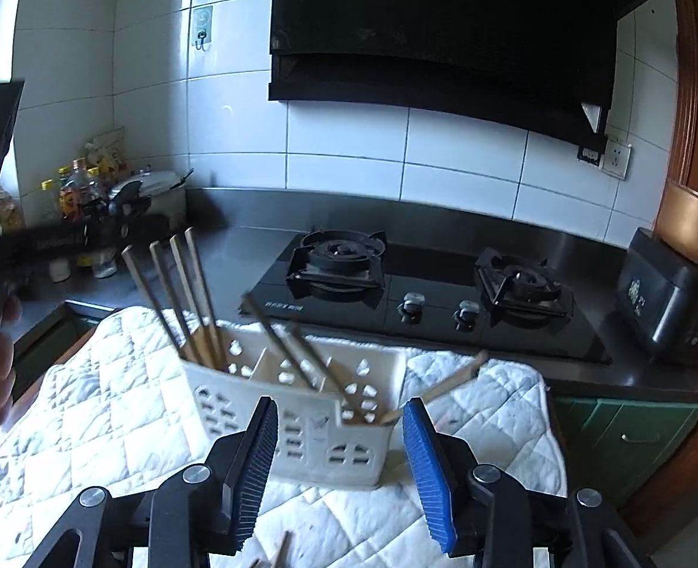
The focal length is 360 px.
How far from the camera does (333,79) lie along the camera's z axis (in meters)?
0.804

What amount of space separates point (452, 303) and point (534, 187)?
472 mm

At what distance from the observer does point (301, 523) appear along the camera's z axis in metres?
0.285

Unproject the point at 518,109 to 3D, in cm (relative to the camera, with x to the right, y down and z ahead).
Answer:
(42.4, -44.4, 75.4)

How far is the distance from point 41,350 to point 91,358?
0.289 m

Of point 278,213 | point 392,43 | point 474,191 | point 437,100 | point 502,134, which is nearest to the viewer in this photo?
point 392,43

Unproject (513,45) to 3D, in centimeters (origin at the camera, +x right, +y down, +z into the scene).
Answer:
(39.7, -58.3, 66.0)

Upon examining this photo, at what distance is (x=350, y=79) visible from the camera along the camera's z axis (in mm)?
797

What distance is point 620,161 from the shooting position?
78.7cm

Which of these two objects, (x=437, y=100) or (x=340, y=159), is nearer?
(x=437, y=100)

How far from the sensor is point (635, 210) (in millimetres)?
841

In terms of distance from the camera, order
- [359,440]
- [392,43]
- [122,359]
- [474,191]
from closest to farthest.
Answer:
[359,440]
[122,359]
[392,43]
[474,191]

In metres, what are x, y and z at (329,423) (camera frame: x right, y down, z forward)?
(-0.016, 0.113, 0.277)

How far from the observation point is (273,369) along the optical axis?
330 millimetres

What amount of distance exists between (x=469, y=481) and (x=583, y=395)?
2.052ft

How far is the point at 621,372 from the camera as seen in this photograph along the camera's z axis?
547 millimetres

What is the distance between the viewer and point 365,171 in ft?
3.168

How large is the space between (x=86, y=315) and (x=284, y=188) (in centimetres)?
64.4

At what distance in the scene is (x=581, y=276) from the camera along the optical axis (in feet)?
3.061

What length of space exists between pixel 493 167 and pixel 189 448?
94.3 cm

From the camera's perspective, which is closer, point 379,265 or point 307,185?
point 379,265

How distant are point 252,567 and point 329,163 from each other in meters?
0.941

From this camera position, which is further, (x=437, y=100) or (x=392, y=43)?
(x=437, y=100)
